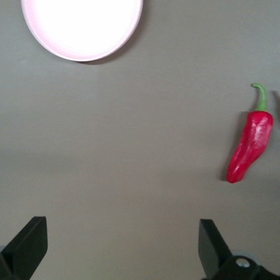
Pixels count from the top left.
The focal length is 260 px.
1. How far should the fingers shift up or down, in the wrist frame, to be in line with the pink plate @ (82, 13) in mm? A rough figure will do. Reply in plain English.
Moving 244 mm up aligns it.
2. What is the depth gap between the gripper fingertips and the pink plate @ (82, 13), along the approach direction only in mm? A rough figure will do. Reply in plain English.
Roughly 292 mm ahead of the tips.
3. Horizontal and vertical move so the jaws point at the red chili pepper @ (250, 143) in mm? A rough figure will do. Reply in plain English.
Adjust 195 mm to the right and 27 mm up.
4. Along the gripper's pointing direction, would the red chili pepper @ (250, 143) lie beyond a 100 mm advance? Write 1 for yes and 0 for no.
1
